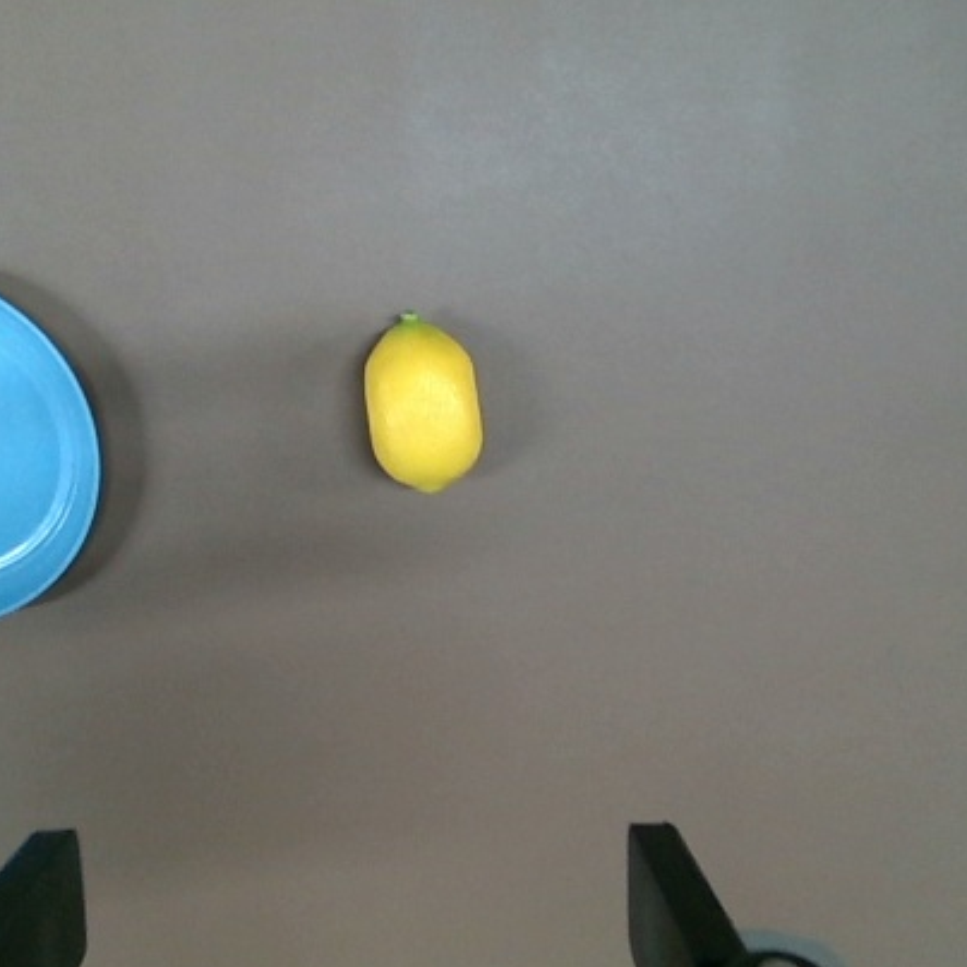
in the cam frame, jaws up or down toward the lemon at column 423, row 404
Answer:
up
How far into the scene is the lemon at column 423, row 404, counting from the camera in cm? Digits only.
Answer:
46.0
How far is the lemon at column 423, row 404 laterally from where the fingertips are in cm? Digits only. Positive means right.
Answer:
1.6
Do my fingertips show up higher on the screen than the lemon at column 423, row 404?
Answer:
no
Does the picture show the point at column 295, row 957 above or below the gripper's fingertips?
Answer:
below
